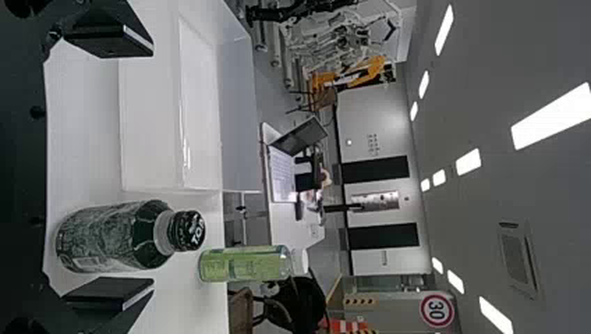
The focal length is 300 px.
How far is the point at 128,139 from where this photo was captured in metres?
0.362

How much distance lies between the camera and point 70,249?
268mm

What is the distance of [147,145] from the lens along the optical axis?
1.169 feet

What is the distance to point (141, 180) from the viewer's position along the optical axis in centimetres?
35.5

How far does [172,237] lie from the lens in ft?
0.870

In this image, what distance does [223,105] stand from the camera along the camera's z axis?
62.6 cm

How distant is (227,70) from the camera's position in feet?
2.068

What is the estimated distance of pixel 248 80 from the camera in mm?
622

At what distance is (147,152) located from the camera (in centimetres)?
35.6
